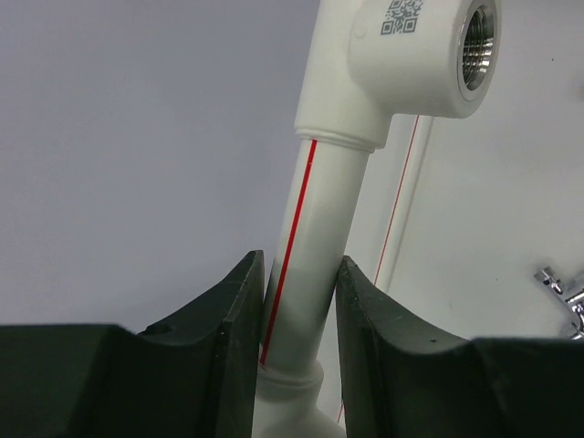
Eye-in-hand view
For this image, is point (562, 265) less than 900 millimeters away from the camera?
yes
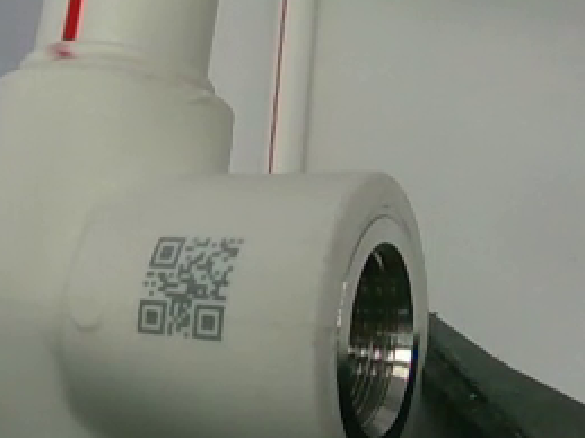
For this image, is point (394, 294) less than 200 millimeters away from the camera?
yes
